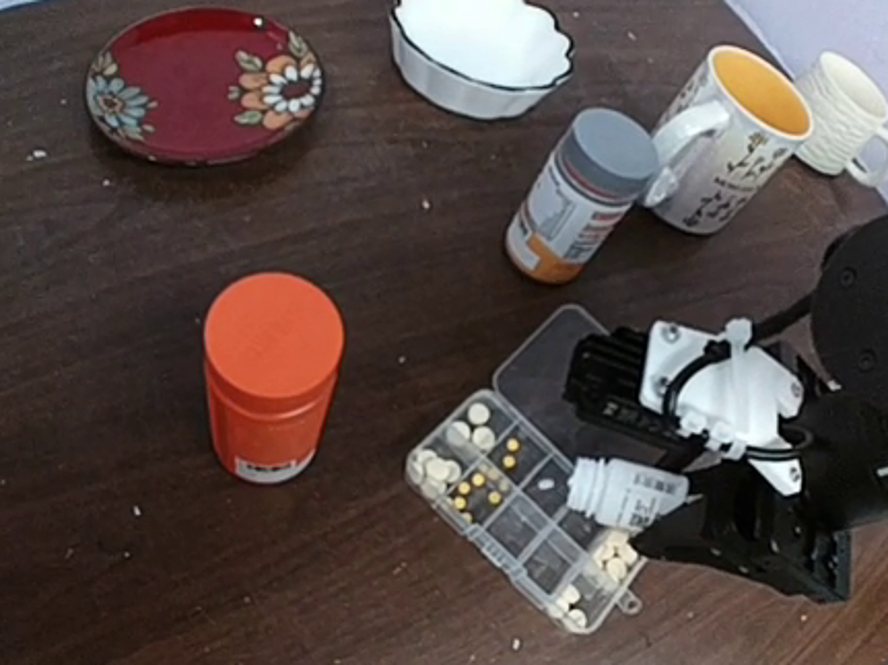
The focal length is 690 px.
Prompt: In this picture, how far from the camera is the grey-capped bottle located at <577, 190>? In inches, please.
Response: approx. 14.0 in

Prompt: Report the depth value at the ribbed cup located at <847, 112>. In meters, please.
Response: approx. 0.556 m

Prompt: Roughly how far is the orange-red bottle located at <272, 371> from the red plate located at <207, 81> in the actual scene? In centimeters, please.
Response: approx. 28.5 cm

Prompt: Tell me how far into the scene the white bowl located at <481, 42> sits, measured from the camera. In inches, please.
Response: approx. 19.5 in

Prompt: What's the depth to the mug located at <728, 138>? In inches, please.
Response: approx. 16.2 in

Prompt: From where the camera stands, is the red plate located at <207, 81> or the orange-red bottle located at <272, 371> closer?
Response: the orange-red bottle

